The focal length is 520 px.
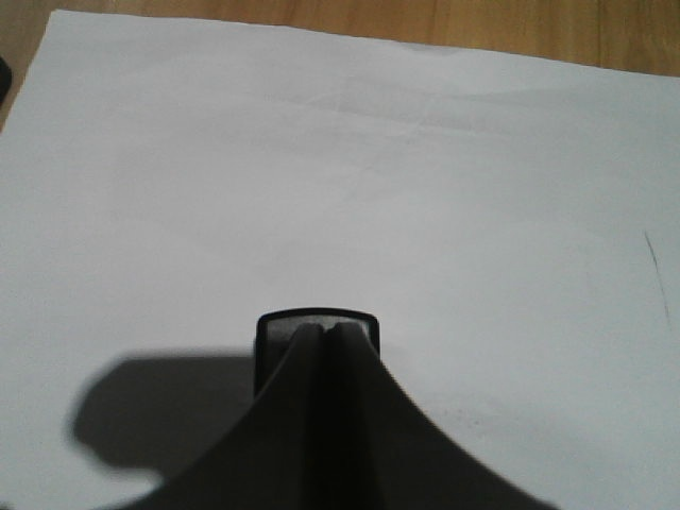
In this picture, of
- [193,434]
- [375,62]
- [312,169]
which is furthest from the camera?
[375,62]

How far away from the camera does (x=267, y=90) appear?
232 mm

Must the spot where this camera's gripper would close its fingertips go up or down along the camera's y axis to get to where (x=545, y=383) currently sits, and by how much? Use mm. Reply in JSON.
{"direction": "down", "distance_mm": 23}

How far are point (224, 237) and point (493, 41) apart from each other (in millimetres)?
150

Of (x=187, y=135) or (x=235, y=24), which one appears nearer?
(x=187, y=135)

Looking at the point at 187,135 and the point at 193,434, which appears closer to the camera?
the point at 193,434

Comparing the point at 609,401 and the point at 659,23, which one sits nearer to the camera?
the point at 609,401

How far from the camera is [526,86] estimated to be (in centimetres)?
23.1

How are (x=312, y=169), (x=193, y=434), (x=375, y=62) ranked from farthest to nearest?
(x=375, y=62)
(x=312, y=169)
(x=193, y=434)

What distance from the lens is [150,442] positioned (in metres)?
0.184

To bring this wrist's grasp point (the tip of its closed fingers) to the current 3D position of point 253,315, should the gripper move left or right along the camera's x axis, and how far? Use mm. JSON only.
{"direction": "left", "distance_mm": 28}

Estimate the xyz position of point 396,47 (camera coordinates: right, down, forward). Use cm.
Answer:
(3.1, -8.4, 24.0)

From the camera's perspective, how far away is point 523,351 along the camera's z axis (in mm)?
191

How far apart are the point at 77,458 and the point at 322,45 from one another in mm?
193

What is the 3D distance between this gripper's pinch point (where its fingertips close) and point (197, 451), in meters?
0.089

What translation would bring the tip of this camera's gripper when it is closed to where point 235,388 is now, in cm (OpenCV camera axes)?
(-3.3, 2.6, 6.8)

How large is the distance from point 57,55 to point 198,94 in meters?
0.070

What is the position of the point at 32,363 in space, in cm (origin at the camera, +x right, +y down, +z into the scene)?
(-10.9, 4.9, 19.5)

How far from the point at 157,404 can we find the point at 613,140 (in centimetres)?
20.8

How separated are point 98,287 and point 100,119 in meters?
0.076

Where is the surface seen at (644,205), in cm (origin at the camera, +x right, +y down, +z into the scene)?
(12.5, -1.0, 21.0)

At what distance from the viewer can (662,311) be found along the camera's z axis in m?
0.196

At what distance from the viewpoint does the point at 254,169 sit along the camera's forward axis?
0.218 meters

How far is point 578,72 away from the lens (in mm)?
234

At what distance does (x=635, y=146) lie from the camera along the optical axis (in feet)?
0.722

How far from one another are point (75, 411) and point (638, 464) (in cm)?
19.4

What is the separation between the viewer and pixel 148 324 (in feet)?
0.651
